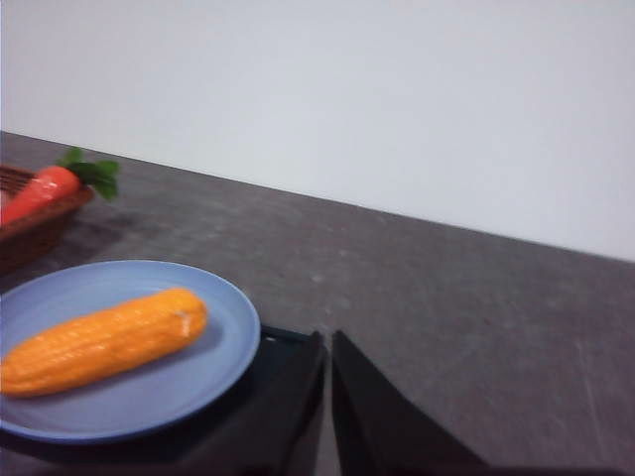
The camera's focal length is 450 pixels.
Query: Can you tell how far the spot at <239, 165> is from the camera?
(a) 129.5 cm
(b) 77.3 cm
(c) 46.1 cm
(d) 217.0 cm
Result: b
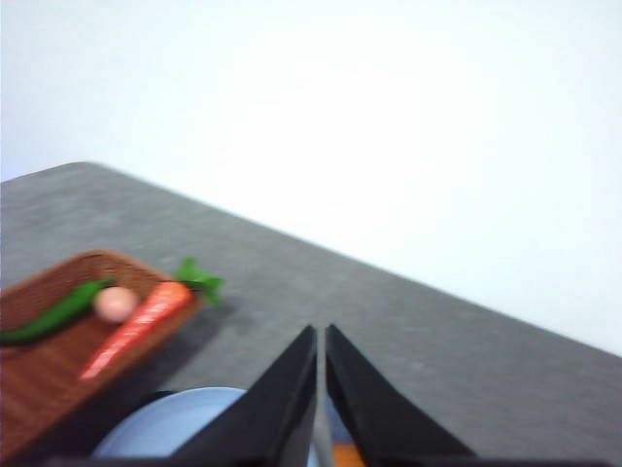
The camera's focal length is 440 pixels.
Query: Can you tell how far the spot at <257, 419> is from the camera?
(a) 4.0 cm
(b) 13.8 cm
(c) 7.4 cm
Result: c
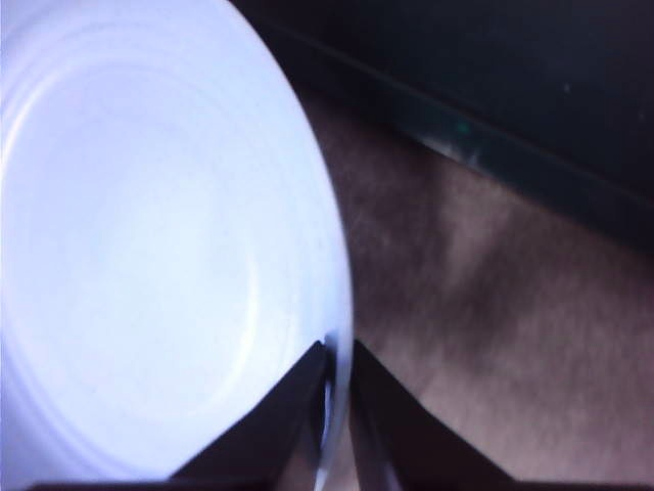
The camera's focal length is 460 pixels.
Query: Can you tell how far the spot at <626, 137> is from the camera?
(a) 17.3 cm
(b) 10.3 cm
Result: b
